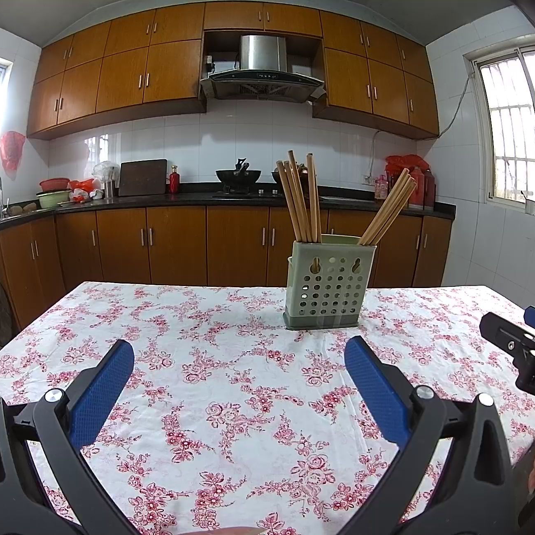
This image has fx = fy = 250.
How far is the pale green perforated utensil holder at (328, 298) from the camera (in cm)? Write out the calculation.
Actual span ≈ 14.8 cm
Opposite edges: (325, 328), (334, 234)
Span in pixels = √((334 − 325)² + (328 − 234)²) = 94 px
Distance from the camera = focal length × actual span / span in pixels = 250 × 14.8 / 94 = 39.4 cm
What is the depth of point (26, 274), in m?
1.131
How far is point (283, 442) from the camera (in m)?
0.187
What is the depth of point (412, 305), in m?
0.443
